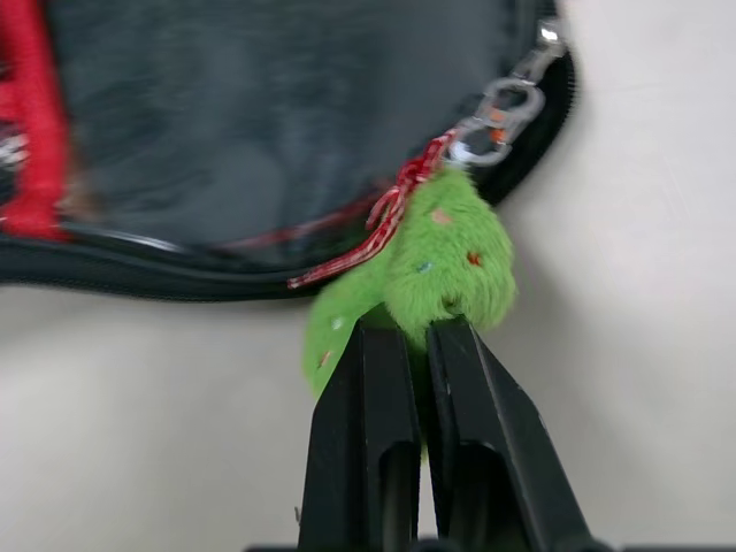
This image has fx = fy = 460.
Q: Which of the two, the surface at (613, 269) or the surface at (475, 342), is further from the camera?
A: the surface at (613, 269)
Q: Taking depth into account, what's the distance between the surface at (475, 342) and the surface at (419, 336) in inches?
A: about 0.4 inches
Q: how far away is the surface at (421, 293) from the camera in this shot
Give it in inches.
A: about 3.3 inches
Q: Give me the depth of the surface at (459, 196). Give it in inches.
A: about 3.9 inches
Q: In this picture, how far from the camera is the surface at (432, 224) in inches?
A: about 3.7 inches
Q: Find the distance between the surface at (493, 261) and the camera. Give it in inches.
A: about 3.6 inches
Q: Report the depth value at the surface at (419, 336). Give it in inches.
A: about 3.2 inches
